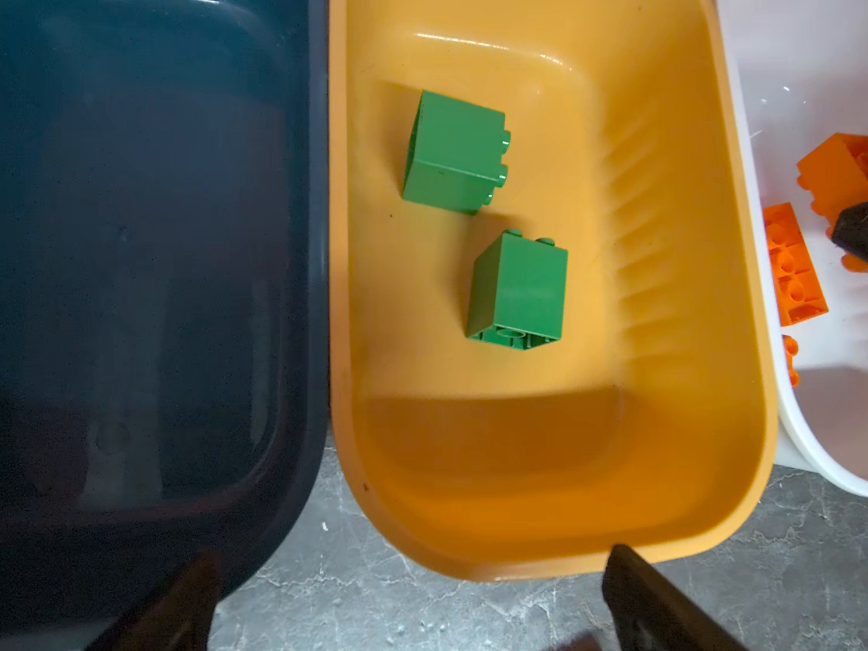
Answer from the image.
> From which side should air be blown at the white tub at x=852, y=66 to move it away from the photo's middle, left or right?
left
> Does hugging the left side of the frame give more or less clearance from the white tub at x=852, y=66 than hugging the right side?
more
